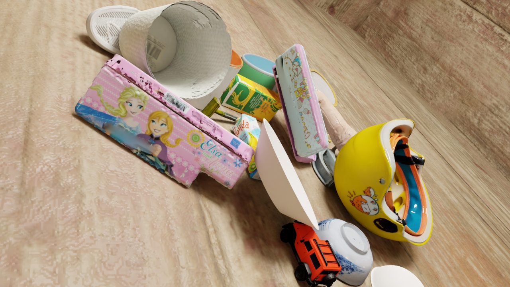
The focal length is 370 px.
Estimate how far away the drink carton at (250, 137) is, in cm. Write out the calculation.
Endpoints: (238, 118), (260, 180)
Real size ~ 11.3 cm
Apparent size = sqrt((260 - 238)**2 + (180 - 118)**2) = 66 px
Distance = focal length * real size / apparent size = 370 * 11.3 / 66 = 63.3 cm
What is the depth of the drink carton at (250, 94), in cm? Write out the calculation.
Endpoints: (226, 88), (276, 112)
Real size ~ 11.4 cm
Apparent size = sqrt((276 - 226)**2 + (112 - 88)**2) = 55 px
Distance = focal length * real size / apparent size = 370 * 11.4 / 55 = 76.7 cm
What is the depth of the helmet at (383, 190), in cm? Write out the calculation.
Endpoints: (395, 119), (395, 241)
Real size ~ 23.3 cm
Apparent size = 241 - 119 = 122 px
Distance = focal length * real size / apparent size = 370 * 23.3 / 122 = 70.7 cm
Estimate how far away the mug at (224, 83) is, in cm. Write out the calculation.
Endpoints: (241, 57), (194, 107)
Real size ~ 12.3 cm
Apparent size = sqrt((241 - 194)**2 + (107 - 57)**2) = 69 px
Distance = focal length * real size / apparent size = 370 * 12.3 / 69 = 66.0 cm
